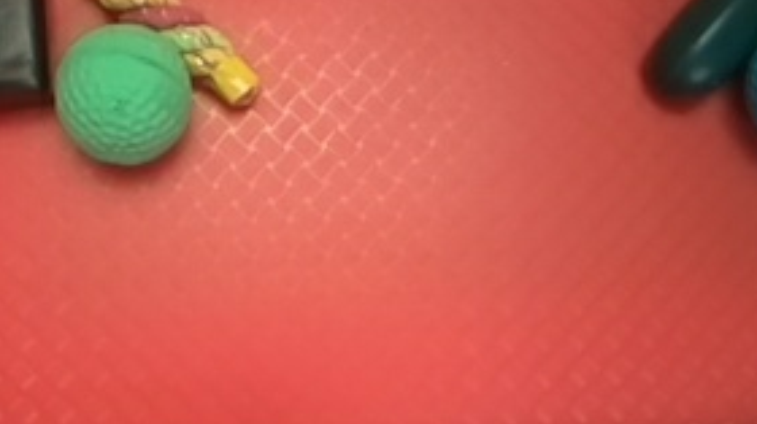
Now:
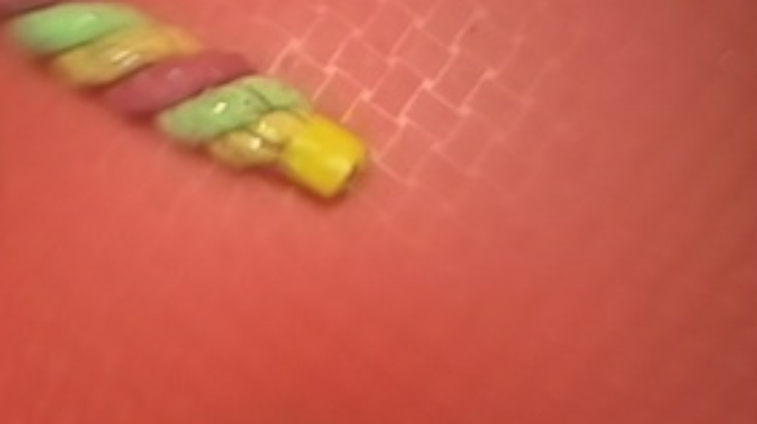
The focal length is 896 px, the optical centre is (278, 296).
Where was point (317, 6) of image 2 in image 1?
[280, 3]
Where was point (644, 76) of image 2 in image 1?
[458, 68]
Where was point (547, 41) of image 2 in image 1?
[406, 41]
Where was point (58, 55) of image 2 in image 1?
[128, 6]
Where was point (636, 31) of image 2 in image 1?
[457, 42]
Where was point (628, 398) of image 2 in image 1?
[431, 247]
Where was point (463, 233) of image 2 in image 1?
[347, 141]
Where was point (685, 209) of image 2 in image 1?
[473, 144]
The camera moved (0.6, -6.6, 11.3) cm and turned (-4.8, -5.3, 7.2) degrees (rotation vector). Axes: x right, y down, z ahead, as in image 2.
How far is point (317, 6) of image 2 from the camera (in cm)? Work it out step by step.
Match in image 1: (280, 3)
Lens distortion: small
With the camera's turn undone = (280, 3) rotated by (4.8, 5.3, -7.2) degrees = (321, -87)
Disparity in y = -87 - 6 = -93 px
Pixels from centre = -87 - 296 = -383 px
Depth = (focal length × move down - pixels from centre × move ahead) / disparity = (896 × (-6.6) - (-383) × 11.3) / (-93) = (-5913.6 - (-4327.9)) / (-93) = -1585.7 / (-93) = 17.1 cm
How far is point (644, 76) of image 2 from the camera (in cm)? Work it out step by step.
Match in image 1: (458, 68)
Lens distortion: small
With the camera's turn undone = (458, 68) rotated by (4.8, 5.3, -7.2) degrees = (515, -47)
Disparity in x = 515 - 644 = -129 px
Pixels from centre = 515 - 278 = 237 px
Depth = (focal length × move right - pixels from centre × move ahead) / disparity = (896 × 0.6 - 237 × 11.3) / (-129) = (537.6 - 2678.1) / (-129) = -2140.5 / (-129) = 16.6 cm
